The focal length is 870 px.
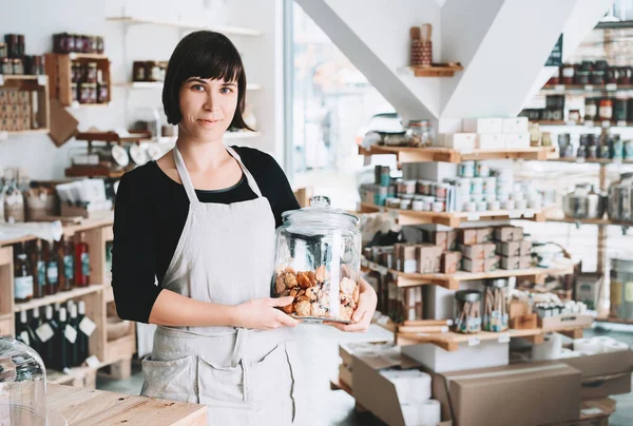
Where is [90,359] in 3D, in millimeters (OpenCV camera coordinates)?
(-1358, 877, 5238)

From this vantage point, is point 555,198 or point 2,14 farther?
point 555,198

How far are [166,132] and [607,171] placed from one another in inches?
137

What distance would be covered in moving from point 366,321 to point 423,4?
2.75 m

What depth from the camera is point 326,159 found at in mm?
8117

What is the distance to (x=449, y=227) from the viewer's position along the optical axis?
463cm

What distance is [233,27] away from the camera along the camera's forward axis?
7.12m

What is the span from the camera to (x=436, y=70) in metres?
4.38

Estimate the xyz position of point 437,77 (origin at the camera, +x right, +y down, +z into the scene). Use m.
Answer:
(0.63, -0.71, 4.56)

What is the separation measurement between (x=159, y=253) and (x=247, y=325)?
0.28 meters

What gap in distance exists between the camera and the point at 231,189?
84.6 inches

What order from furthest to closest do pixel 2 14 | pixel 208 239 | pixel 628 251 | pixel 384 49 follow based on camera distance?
pixel 628 251 > pixel 2 14 > pixel 384 49 > pixel 208 239

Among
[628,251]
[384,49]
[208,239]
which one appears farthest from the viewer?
[628,251]

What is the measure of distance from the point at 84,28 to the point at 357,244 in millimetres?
4167

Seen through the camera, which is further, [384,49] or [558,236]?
[558,236]

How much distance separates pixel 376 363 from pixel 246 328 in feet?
9.06

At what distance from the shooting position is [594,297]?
260 inches

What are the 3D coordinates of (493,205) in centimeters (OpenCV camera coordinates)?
(91, -4, 449)

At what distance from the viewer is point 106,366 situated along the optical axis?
18.8 feet

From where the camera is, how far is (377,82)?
15.5ft

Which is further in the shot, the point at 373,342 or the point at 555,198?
the point at 555,198

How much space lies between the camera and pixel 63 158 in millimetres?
5797

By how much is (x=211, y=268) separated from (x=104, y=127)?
14.4ft
